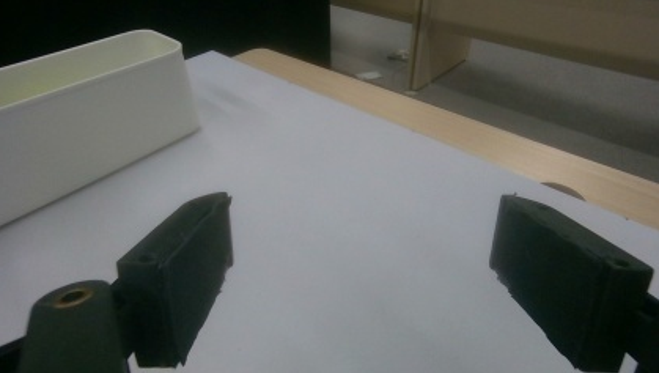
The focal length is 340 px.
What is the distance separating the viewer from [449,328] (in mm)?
217

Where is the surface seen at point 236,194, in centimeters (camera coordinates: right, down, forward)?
(-8.6, 0.7, 31.6)

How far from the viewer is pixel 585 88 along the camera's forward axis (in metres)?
1.812

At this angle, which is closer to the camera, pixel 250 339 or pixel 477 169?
pixel 250 339

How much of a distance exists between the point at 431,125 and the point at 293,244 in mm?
253

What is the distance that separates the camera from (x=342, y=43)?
2.393 metres

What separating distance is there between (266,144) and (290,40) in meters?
1.256

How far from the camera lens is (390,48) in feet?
7.500

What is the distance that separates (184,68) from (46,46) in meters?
0.881

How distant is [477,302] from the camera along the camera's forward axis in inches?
9.01

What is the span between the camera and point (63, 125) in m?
0.291

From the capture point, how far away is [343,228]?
0.280 meters

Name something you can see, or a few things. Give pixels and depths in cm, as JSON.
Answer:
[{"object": "bin", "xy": [93, 117], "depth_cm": 30.5}]

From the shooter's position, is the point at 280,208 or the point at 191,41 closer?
the point at 280,208

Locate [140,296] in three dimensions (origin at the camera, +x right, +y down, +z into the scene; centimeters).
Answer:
(-3.6, 2.1, 6.4)

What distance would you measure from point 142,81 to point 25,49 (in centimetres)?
88.3

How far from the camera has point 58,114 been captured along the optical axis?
0.285m

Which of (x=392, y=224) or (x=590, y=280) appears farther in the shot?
(x=392, y=224)
